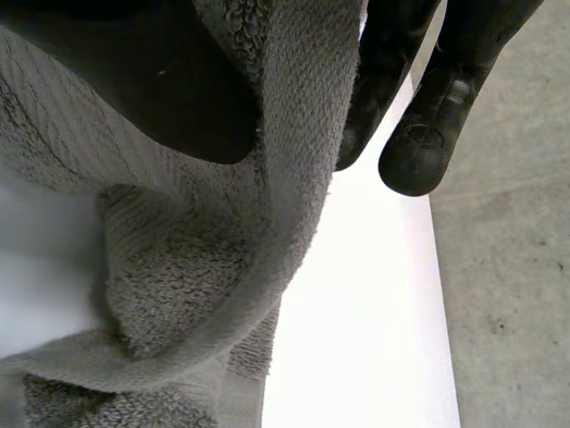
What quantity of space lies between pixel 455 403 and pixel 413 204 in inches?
11.49

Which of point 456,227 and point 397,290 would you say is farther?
point 456,227

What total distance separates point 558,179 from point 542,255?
11.7 cm

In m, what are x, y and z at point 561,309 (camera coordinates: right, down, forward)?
(0.381, 0.131, 0.595)

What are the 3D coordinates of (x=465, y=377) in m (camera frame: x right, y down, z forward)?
(0.265, 0.240, 0.641)

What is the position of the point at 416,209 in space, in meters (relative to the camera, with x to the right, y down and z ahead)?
(0.198, -0.007, 0.652)

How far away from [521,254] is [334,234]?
0.362 meters

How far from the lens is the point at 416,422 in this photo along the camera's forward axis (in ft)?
1.621

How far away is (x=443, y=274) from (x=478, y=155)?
0.207 metres

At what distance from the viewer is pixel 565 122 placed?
0.651 m

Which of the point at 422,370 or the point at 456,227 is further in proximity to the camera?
the point at 456,227

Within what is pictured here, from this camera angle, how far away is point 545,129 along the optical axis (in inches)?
26.16

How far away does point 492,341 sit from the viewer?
0.633 m

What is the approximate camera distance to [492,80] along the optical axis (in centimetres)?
72.9

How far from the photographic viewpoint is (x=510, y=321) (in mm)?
627

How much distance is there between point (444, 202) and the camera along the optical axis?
2.378ft

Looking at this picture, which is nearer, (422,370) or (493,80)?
(422,370)

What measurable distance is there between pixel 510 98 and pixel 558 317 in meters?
0.351

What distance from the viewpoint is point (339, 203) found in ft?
1.521

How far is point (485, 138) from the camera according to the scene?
0.712 meters

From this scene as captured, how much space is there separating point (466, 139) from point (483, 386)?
0.389 meters
